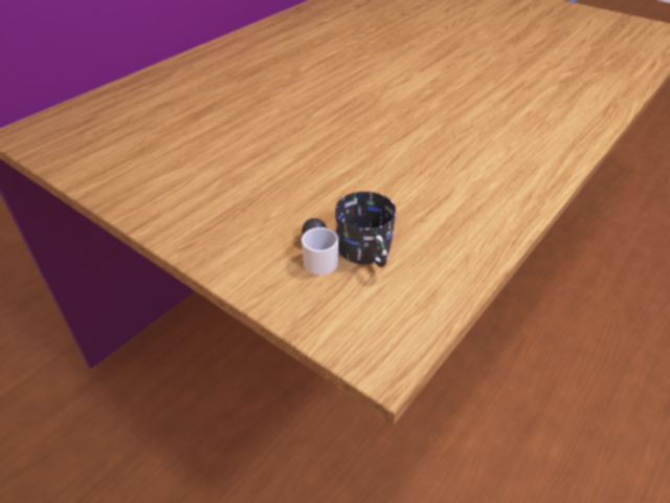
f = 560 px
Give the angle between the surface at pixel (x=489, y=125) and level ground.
0°.
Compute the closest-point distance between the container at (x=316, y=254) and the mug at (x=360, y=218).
0.7 centimetres.
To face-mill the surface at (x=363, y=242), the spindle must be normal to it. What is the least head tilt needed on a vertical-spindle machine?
87°.
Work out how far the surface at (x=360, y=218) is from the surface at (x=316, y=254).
13.6 centimetres.
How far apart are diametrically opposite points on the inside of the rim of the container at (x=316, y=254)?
5.2 centimetres.
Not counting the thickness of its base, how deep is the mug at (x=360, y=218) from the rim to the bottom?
7.4 centimetres.
